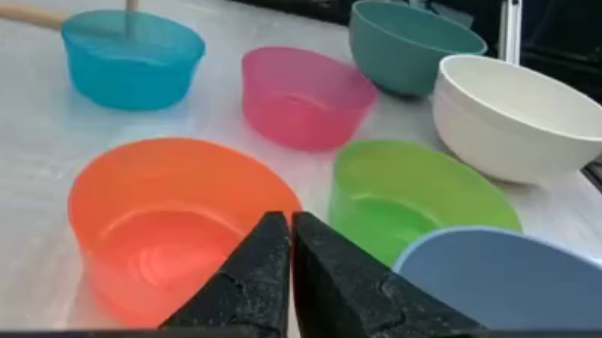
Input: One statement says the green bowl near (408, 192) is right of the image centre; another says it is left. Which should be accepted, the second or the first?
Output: The first
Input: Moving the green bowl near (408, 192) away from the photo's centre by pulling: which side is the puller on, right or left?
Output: Right
